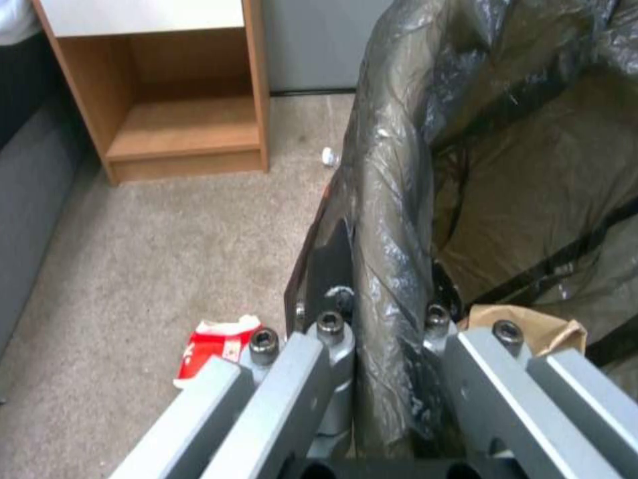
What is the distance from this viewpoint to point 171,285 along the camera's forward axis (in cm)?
62.3

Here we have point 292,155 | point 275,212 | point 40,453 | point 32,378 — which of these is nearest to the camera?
point 40,453

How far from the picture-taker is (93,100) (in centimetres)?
71.8

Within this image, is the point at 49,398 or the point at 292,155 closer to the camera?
the point at 49,398

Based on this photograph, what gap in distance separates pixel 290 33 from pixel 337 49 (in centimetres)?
13.9

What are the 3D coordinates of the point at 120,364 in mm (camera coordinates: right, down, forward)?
(-322, 153, 530)

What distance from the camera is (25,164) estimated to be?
63.8 centimetres

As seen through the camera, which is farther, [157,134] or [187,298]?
[157,134]

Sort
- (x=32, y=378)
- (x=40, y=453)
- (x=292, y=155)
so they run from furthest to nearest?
(x=292, y=155) → (x=32, y=378) → (x=40, y=453)

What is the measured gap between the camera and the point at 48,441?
461mm

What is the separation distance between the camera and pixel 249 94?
2.982ft

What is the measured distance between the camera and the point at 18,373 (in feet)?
1.71

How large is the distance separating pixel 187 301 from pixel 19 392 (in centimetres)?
25.7

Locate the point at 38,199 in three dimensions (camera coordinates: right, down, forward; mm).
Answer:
(-570, -61, 667)

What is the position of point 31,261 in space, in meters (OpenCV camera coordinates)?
(-0.556, 0.032, 0.634)

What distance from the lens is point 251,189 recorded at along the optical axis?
0.78 meters

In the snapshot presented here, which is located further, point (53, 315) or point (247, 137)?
point (247, 137)

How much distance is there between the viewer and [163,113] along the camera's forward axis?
0.85 m

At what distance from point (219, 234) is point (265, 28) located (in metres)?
0.49

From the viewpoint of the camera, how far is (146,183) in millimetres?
793

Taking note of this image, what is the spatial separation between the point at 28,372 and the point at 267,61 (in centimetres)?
76.2

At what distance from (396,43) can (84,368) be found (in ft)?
1.99

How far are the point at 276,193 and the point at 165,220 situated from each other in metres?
0.25
